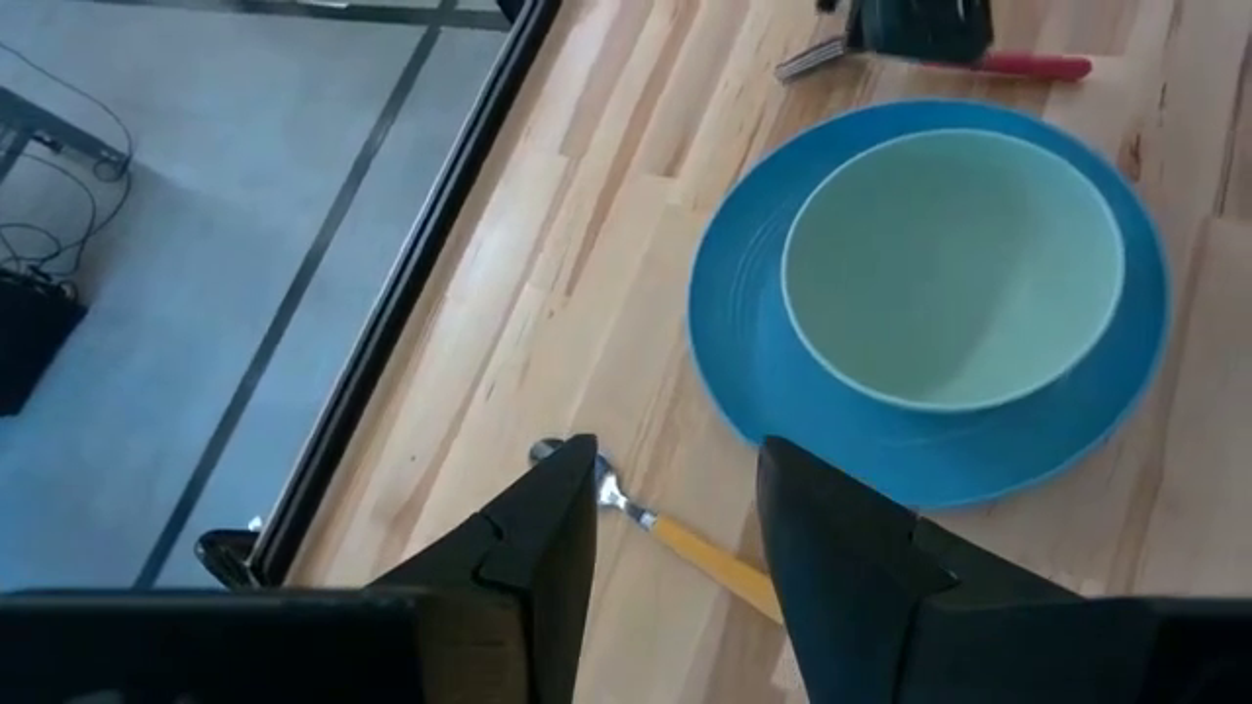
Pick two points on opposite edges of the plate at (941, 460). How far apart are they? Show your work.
Physical span ≈ 24.7 cm
Edge pixels: (720, 209), (1146, 383)
Span in the image = √((1146 - 720)² + (383 - 209)²) = 460 px
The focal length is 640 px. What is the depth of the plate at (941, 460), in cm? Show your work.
Depth = focal length · physical span / span in the image = 640 · 24.7 / 460 = 34.4 cm
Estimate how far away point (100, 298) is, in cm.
239.5
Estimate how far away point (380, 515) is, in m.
0.476
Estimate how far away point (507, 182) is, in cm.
54.1
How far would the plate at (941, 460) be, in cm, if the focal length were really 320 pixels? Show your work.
Depth = focal length · physical span / span in the image = 320 · 24.7 / 460 = 17.2 cm
